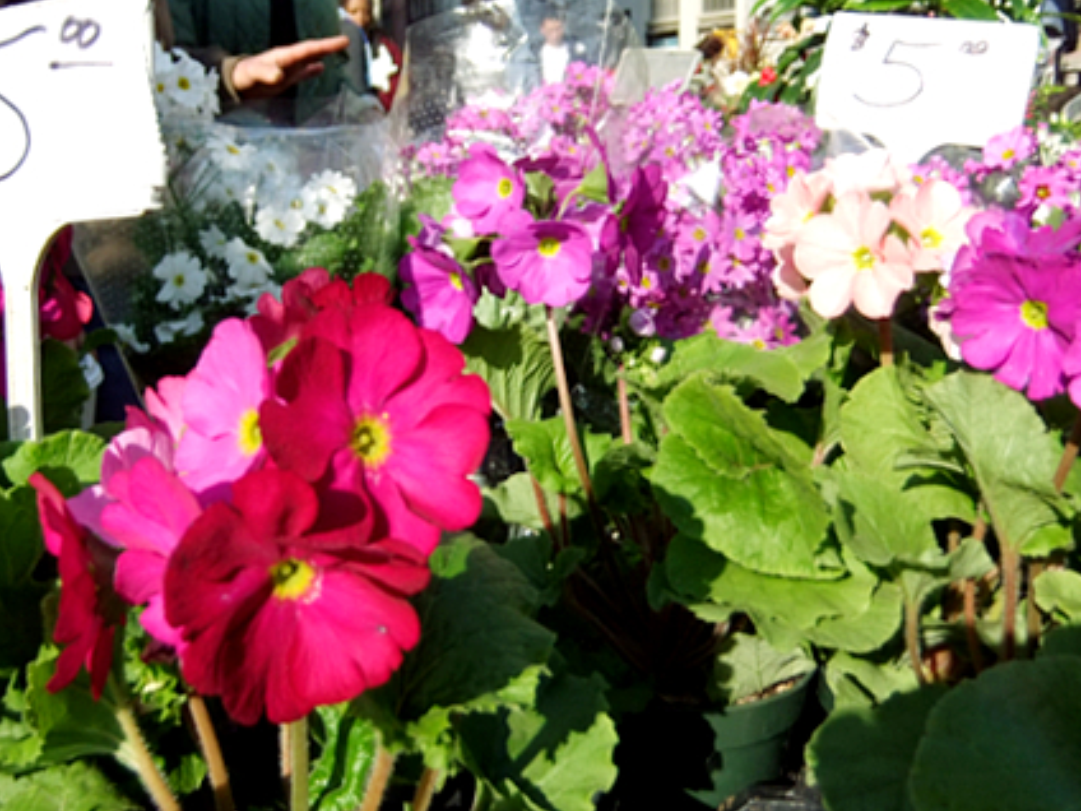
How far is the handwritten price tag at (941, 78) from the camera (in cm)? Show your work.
Edge pixels: (816, 82), (1029, 96)
Physical span ≈ 13.5 cm
Span in pixels = √((1029 - 816)² + (96 - 82)²) = 213 px
Focal length ≈ 1340 px
Depth = focal length · physical span / span in pixels = 1340 · 13.5 / 213 = 84.9 cm
